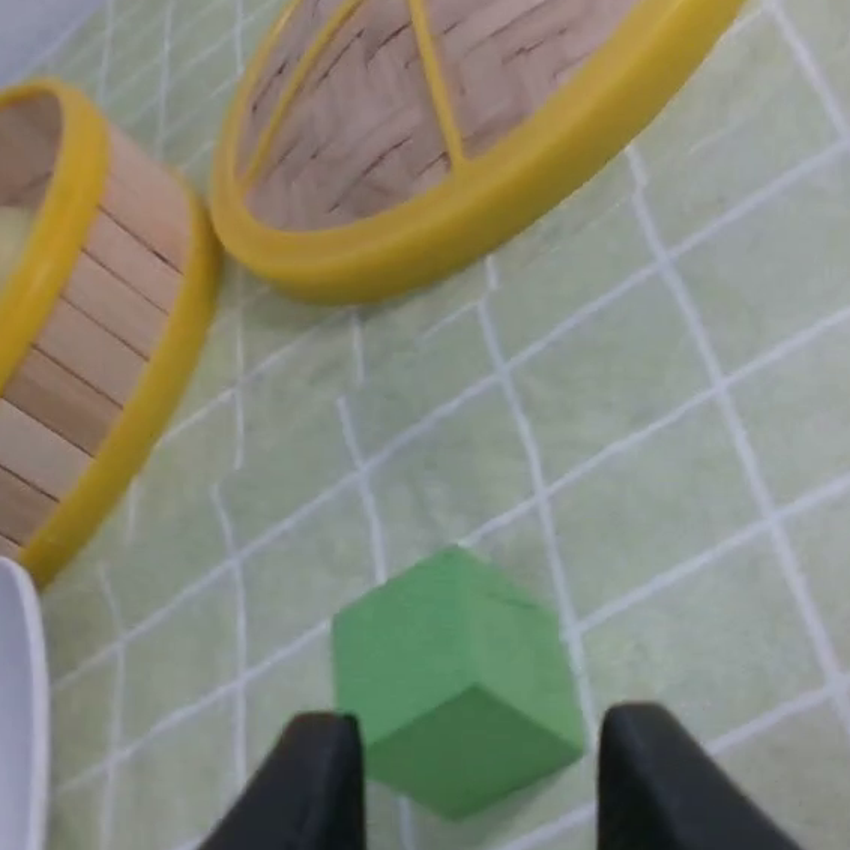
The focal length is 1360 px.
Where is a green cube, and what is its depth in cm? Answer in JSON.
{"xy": [446, 646], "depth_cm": 25.3}
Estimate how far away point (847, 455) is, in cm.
26.0
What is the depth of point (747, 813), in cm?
9.5
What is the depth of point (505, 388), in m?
0.337
